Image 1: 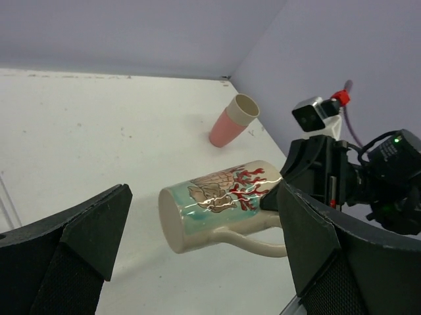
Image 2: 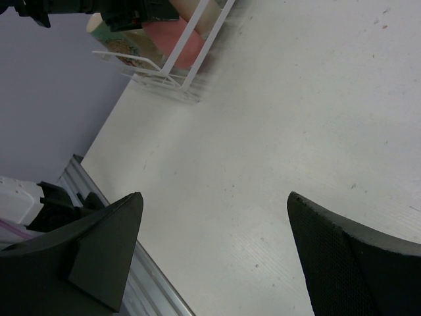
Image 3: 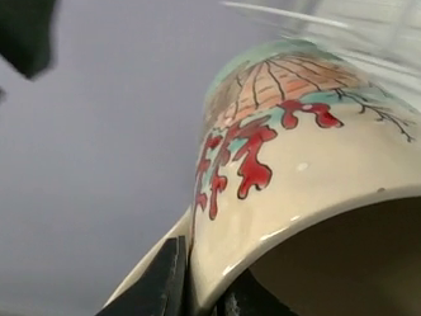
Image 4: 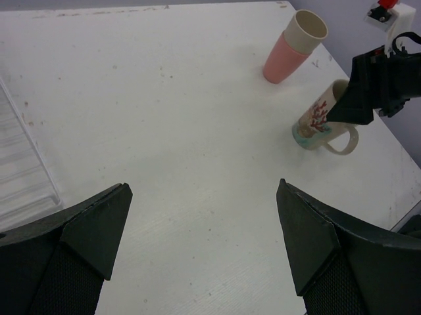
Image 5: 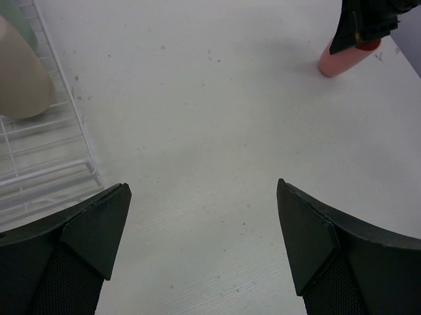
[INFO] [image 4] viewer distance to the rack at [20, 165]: 14 inches.
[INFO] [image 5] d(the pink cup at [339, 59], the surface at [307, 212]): 20 inches.
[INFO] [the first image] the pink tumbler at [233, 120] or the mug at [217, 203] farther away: The pink tumbler.
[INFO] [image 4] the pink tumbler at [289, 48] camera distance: 21 inches.
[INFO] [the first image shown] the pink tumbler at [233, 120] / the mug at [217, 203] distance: 17 inches.
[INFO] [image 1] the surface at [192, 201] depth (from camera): 10 inches.
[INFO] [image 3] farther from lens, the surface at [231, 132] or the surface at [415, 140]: The surface at [231, 132].
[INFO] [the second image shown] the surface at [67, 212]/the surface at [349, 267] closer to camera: The surface at [349, 267].
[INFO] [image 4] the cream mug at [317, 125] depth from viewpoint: 20 inches.
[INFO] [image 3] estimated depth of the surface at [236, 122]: 6 inches.
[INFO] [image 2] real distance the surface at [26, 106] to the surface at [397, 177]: 30 inches.
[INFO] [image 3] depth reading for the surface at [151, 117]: 27 inches.
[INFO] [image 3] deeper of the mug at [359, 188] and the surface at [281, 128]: The surface at [281, 128].
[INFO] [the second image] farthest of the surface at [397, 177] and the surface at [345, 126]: The surface at [345, 126].
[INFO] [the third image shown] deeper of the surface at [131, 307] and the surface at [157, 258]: The surface at [157, 258].
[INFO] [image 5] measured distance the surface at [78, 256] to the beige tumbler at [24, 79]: 10 inches.
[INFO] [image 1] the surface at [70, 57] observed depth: 24 inches.
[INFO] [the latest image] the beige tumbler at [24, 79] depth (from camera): 11 inches.
